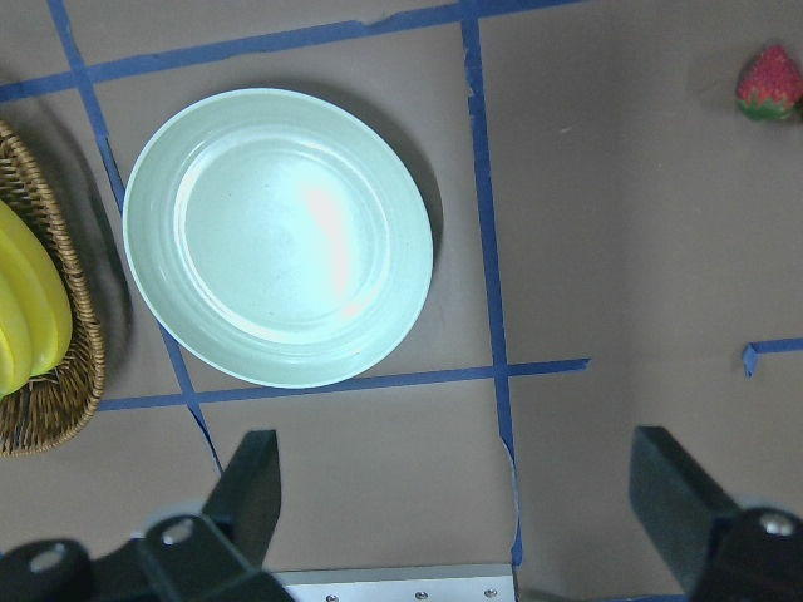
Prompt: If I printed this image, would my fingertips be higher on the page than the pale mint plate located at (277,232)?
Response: no

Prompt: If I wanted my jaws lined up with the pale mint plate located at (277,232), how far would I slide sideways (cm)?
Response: left: 10.4

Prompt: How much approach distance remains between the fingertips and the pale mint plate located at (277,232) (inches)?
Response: 9.2

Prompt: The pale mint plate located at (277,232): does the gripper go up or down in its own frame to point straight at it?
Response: up

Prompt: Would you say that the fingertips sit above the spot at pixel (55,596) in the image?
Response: yes

